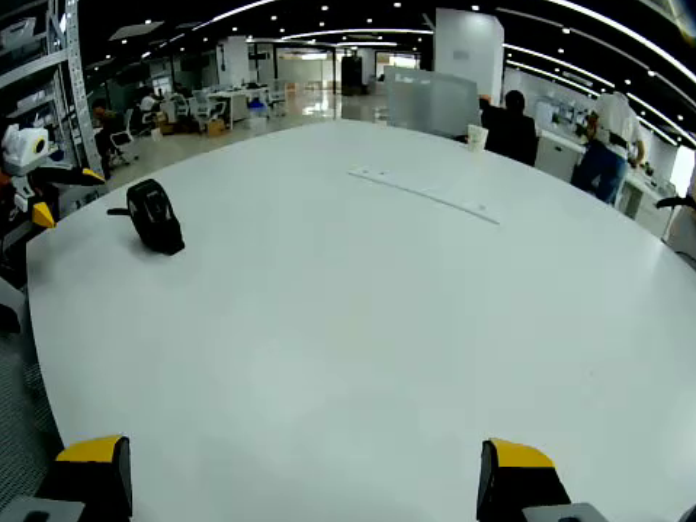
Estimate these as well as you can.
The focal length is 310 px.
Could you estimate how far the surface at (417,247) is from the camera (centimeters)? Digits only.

37.7

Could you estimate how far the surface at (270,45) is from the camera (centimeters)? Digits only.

501.1

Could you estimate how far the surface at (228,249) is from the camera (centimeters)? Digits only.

35.5

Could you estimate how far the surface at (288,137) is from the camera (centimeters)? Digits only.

81.7

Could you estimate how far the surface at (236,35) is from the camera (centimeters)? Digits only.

457.5

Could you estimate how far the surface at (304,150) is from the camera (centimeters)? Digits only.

70.1

